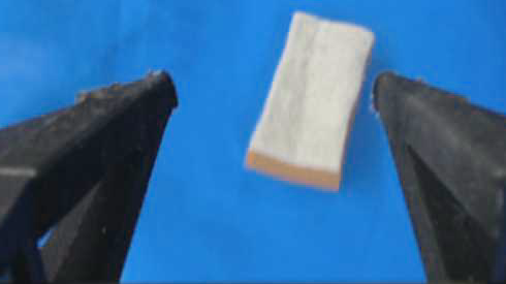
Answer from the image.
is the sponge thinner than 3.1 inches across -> yes
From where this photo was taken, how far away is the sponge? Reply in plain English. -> The z-distance from the camera to the sponge is 16.4 inches.
